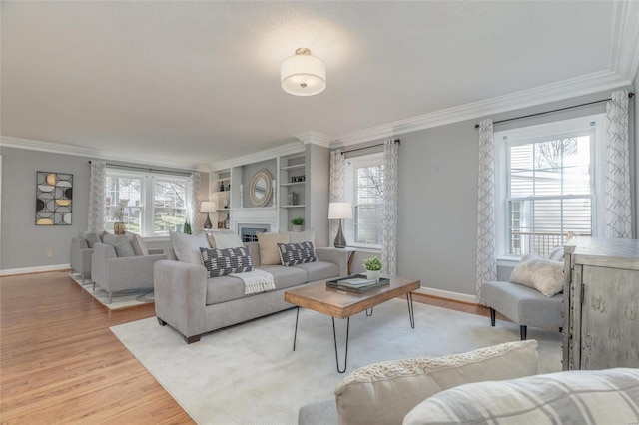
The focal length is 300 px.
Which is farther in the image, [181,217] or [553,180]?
[181,217]

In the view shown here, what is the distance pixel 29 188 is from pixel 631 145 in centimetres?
895

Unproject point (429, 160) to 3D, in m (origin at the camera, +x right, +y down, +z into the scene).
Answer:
(1.60, -0.76, 4.36)

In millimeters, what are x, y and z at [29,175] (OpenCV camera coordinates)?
(-5474, -707, 5668)

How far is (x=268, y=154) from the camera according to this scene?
21.0ft

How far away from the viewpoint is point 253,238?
22.5 ft

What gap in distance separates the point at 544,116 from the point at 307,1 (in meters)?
3.06

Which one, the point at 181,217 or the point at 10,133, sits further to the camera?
the point at 181,217

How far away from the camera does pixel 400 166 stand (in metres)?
4.67

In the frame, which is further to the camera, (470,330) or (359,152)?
(359,152)

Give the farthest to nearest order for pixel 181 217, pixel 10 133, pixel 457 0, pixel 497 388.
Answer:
pixel 181 217
pixel 10 133
pixel 457 0
pixel 497 388

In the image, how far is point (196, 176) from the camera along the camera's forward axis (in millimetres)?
7887

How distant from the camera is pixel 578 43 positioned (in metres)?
2.52

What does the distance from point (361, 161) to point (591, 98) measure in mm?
3002

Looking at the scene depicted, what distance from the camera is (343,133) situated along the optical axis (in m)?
5.19

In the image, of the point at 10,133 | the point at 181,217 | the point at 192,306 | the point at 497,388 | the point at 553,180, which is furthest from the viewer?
the point at 181,217

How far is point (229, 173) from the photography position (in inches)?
310

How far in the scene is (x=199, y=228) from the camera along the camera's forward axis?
795 cm

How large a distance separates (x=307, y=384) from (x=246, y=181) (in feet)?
19.5

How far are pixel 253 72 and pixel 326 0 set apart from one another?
122 centimetres

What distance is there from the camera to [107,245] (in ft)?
12.7

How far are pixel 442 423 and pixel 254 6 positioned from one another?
2461mm

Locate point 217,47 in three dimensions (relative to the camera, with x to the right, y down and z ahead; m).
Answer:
(-0.87, -1.41, 2.56)
